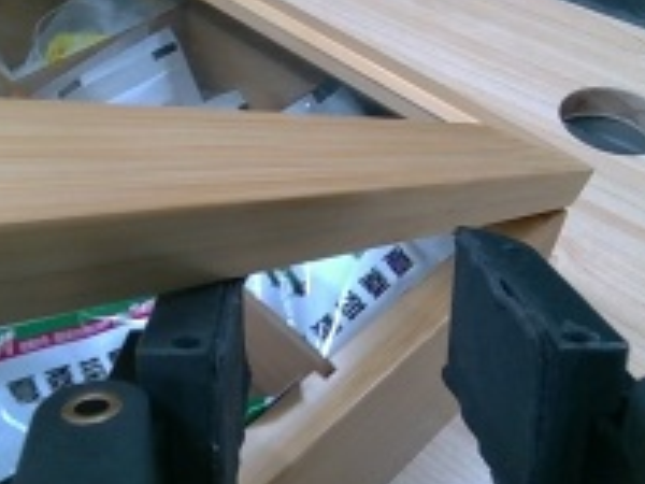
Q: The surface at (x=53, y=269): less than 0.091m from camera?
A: Yes.
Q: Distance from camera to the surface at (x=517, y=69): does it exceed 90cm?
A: No.
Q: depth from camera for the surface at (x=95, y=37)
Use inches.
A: 10.1
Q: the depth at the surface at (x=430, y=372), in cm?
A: 17.7
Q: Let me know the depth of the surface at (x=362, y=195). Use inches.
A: 4.1
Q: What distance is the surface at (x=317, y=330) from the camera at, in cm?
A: 18.8
